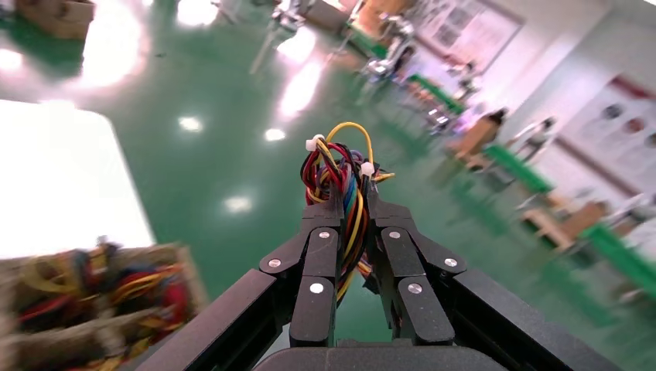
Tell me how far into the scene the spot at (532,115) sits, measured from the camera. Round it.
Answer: Roughly 538 cm from the viewpoint.
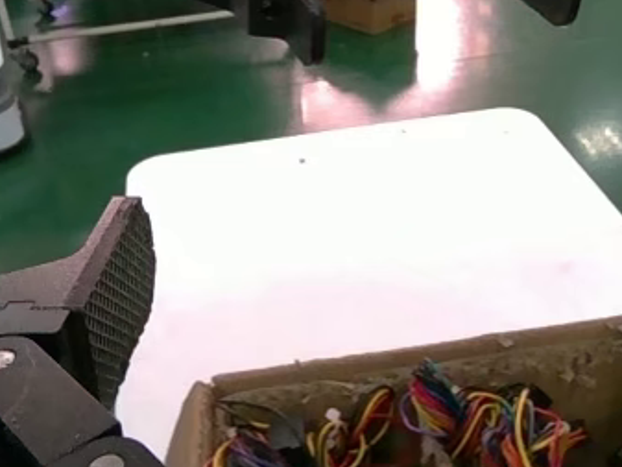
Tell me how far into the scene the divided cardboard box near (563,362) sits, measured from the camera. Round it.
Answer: Roughly 40 cm from the viewpoint.
